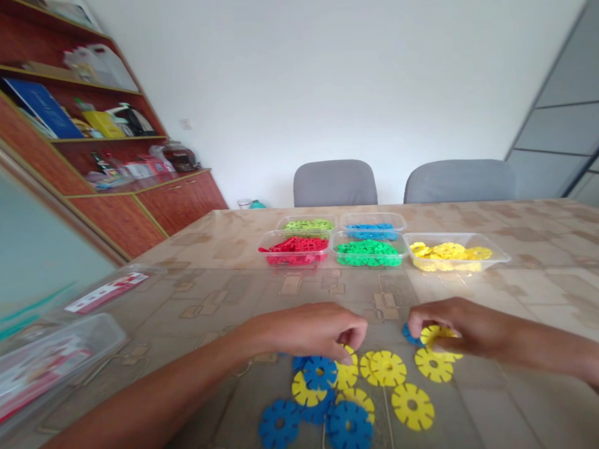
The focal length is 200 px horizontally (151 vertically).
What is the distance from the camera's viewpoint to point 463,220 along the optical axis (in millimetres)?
514

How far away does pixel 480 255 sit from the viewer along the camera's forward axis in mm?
332

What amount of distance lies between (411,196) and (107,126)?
1.78 m

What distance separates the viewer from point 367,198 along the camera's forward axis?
3.087ft

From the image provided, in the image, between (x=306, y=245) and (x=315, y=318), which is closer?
(x=315, y=318)

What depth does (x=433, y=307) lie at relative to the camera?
0.20m

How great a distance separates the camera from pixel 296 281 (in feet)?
1.29

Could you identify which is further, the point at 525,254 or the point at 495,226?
the point at 495,226

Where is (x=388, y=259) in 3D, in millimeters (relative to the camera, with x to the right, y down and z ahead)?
(184, 96, 385)

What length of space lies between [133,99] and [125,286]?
1788mm

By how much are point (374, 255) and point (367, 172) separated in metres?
0.66

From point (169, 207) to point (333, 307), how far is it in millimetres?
1540

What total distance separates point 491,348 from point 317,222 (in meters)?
0.44

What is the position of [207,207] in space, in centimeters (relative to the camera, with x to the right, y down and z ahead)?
(-75.9, -19.3, 179.0)

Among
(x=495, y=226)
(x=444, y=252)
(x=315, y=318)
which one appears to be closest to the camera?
(x=315, y=318)

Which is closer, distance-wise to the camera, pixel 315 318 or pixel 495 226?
pixel 315 318

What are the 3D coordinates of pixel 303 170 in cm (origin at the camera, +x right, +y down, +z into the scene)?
(2.5, -35.6, 98.0)

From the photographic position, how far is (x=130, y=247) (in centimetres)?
153.8

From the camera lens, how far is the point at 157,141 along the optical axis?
1.75 metres

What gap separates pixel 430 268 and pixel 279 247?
0.32m

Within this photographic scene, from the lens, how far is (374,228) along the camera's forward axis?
50.8cm

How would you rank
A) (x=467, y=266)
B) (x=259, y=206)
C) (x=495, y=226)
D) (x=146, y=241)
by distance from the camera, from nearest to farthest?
(x=467, y=266) → (x=495, y=226) → (x=146, y=241) → (x=259, y=206)

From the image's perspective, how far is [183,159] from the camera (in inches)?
66.21
